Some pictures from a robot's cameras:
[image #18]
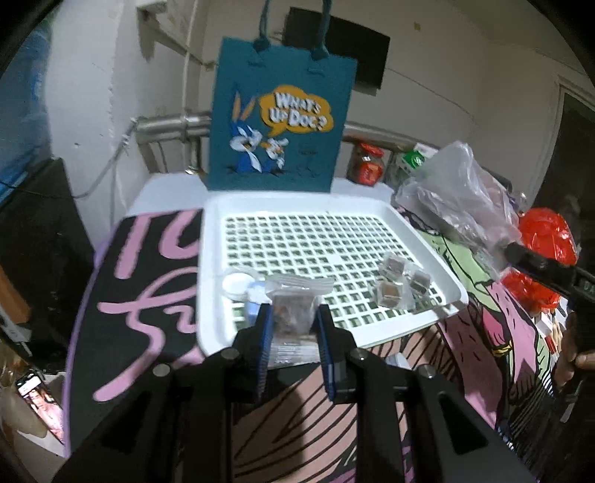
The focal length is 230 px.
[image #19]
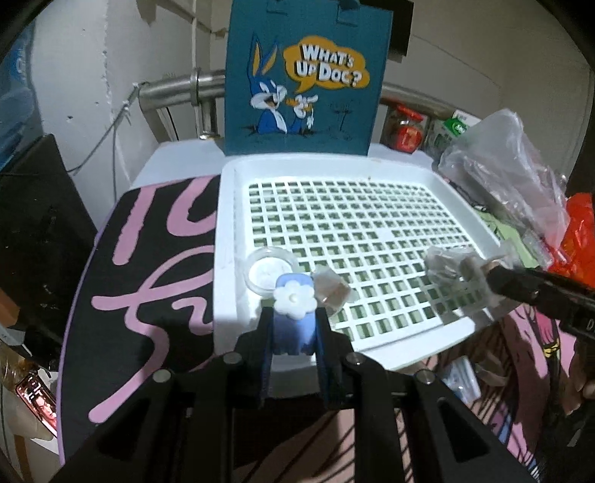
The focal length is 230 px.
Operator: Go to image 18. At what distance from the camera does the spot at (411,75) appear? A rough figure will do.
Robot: 127 cm.
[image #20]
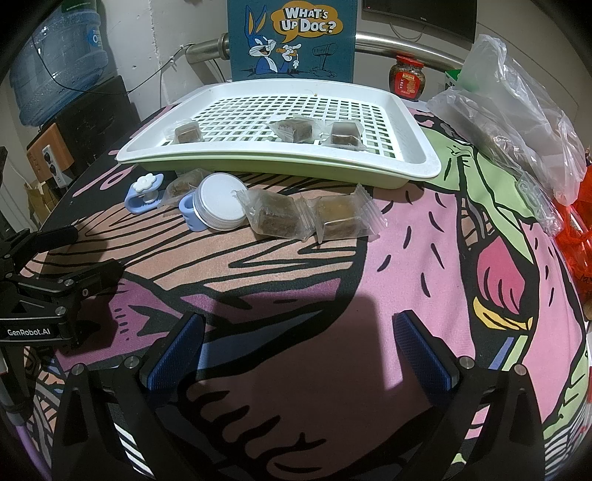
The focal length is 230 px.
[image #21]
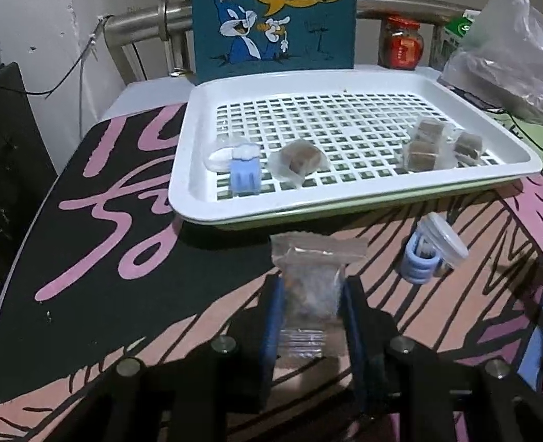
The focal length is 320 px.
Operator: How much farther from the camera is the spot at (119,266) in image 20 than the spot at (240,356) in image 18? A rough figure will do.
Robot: 5 cm.
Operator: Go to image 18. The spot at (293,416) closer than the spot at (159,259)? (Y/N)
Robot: Y.
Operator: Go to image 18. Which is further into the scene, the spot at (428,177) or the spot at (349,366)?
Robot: The spot at (428,177).
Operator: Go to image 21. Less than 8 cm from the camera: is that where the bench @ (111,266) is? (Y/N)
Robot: N.
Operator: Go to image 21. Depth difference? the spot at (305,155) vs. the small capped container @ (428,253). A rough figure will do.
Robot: 6 cm.
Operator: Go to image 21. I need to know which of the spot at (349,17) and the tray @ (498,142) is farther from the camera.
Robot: The spot at (349,17).
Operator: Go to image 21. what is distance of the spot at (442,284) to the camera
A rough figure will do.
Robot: 17 cm.
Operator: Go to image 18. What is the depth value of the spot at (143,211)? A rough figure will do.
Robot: 32 cm.
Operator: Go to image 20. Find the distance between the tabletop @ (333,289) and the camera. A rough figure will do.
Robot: 12 cm.
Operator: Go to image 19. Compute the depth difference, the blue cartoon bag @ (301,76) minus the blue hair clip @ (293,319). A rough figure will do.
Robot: 20 cm.
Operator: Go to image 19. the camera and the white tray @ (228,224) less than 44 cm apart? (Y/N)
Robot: Y.
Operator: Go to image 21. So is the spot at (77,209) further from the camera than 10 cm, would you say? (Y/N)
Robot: Y.
